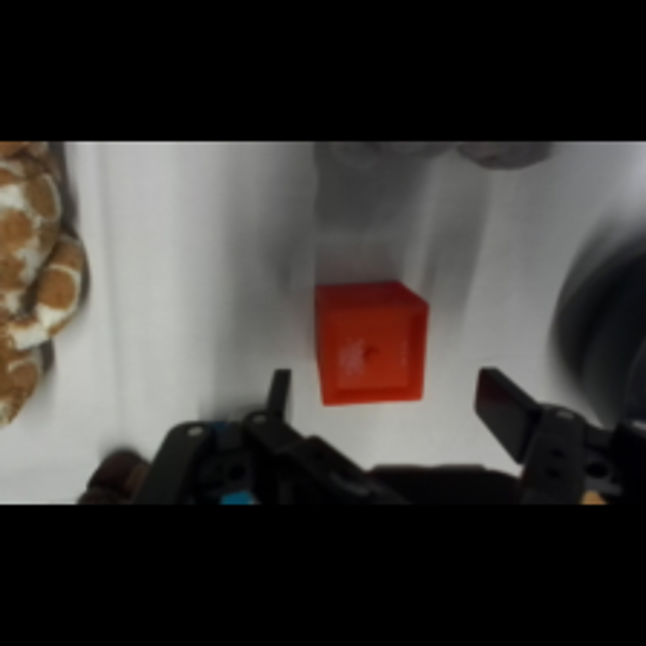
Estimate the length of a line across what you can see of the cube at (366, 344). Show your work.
True size ≈ 5.5 cm
Opposite edges: (318, 344), (425, 344)
Apparent size = 425 - 318 = 107 px
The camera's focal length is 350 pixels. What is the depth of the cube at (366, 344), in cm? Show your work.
Depth = focal length · true size / apparent size = 350 · 5.5 / 107 = 18.0 cm
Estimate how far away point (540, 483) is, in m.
0.07
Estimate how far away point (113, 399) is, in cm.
23.6
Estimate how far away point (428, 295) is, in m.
0.22
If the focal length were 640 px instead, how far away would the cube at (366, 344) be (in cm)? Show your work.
Depth = focal length · true size / apparent size = 640 · 5.5 / 107 = 32.9 cm
